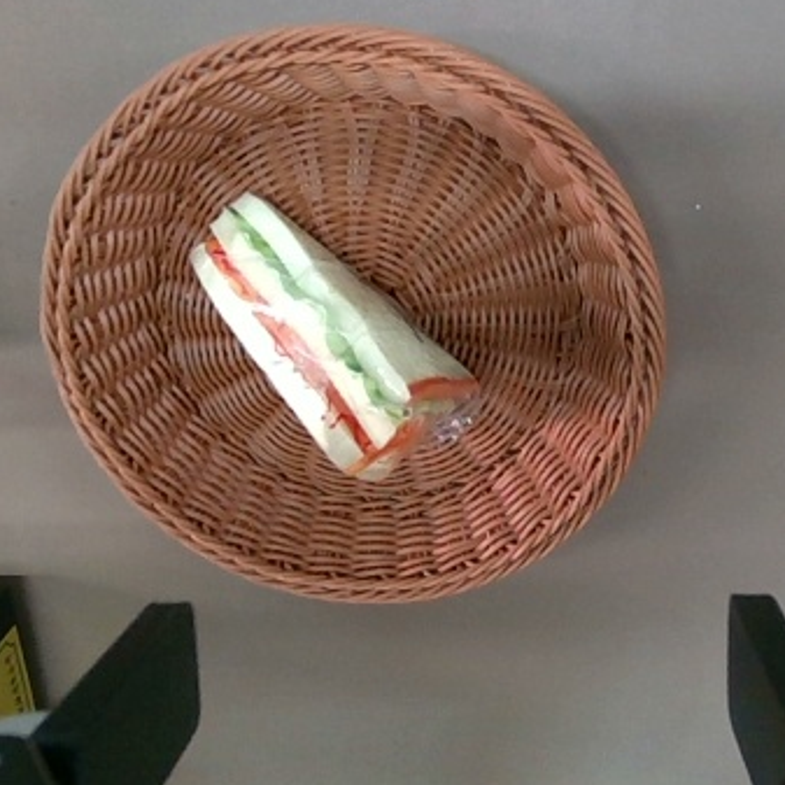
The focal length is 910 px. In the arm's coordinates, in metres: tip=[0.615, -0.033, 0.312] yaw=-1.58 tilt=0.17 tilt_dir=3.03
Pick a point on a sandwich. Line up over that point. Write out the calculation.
Sandwich: at (336, 334)
Going straight down, the gripper lands at: (505, 189)
Offset right in the image: about -0.071 m
Offset up in the image: about -0.043 m
Image right, in the arm's axes = (cos(yaw), sin(yaw)) = (cos(-1.58), sin(-1.58)) = (-0.009, -1.000)
Image up, in the arm's axes = (-sin(yaw), cos(yaw)) = (1.000, -0.009)
Move = offset right * image right + offset up * image up = -0.071 * (-0.009, -1.000) + (-0.043) * (1.000, -0.009) = (-0.042, 0.071) m
Target = tip + move = (0.615, -0.033) + (-0.042, 0.071) = (0.573, 0.038) m
Length of the move = sqrt((-0.042)^2 + 0.071^2) = 0.082 m
Lined up before moving (within 0.02 m)? 0.082 >= 0.02, so no
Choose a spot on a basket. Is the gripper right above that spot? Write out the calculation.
Basket: at (145, 432)
Going straight down, the gripper lands at: (505, 189)
Offset right in the image: about -0.188 m
Offset up in the image: about -0.120 m
Image right, in the arm's axes = (cos(yaw), sin(yaw)) = (cos(-1.58), sin(-1.58)) = (-0.009, -1.000)
Image up, in the arm's axes = (-sin(yaw), cos(yaw)) = (1.000, -0.009)
Move = offset right * image right + offset up * image up = -0.188 * (-0.009, -1.000) + (-0.120) * (1.000, -0.009) = (-0.118, 0.189) m
Target = tip + move = (0.615, -0.033) + (-0.118, 0.189) = (0.497, 0.156) m
Length of the move = sqrt((-0.118)^2 + 0.189^2) = 0.223 m
Lined up (within 0.02 m)? 0.223 >= 0.02, so no
